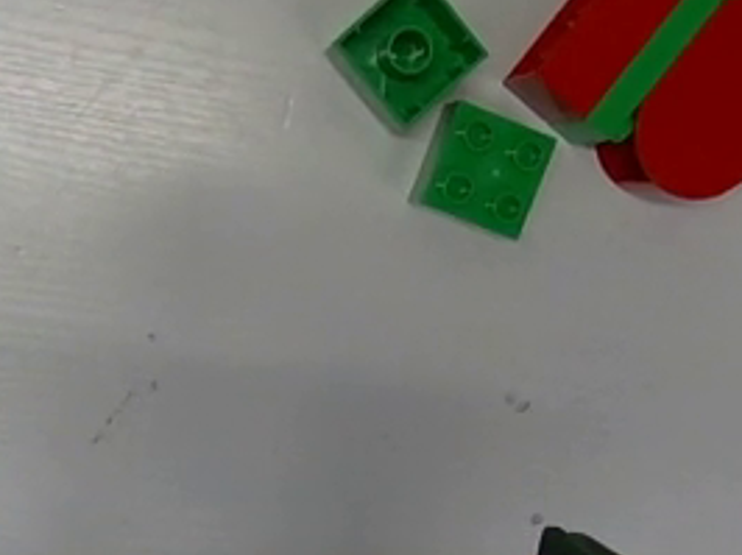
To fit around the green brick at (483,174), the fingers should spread 34 mm.
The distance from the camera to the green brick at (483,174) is 318 mm.
